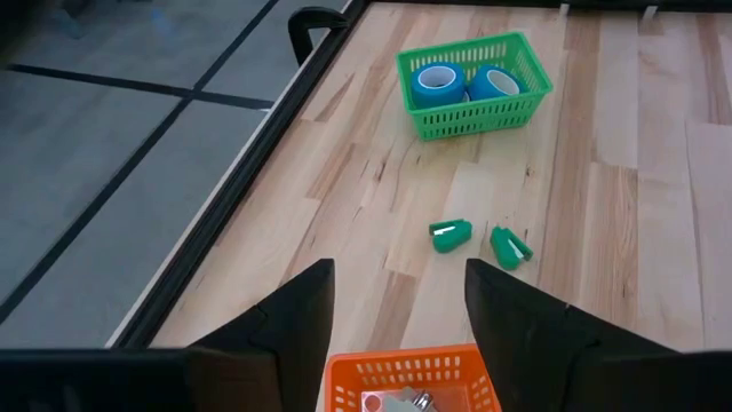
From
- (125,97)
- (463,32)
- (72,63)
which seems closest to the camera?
(463,32)

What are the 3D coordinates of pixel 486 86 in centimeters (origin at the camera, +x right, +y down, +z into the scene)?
(13.1, -13.6, 40.8)

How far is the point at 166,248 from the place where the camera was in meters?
1.486

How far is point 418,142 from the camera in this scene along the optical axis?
17.30 inches

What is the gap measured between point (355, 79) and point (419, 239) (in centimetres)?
27.5

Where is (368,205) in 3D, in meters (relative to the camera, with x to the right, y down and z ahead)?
(0.001, -0.004, 0.400)

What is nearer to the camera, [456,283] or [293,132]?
[456,283]

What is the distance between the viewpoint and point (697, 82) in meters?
0.422

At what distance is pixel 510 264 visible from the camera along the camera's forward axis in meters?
0.328

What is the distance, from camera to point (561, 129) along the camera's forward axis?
1.365 ft

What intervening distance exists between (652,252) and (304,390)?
1.186 ft

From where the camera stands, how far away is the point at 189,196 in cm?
163.2

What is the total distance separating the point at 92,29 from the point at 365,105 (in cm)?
331.5

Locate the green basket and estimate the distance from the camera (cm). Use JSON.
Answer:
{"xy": [475, 74], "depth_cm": 42.7}

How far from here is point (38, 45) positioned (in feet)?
8.968

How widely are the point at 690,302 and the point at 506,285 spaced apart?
0.315 meters

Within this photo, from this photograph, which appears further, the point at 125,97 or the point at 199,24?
the point at 199,24

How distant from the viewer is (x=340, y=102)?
0.503m
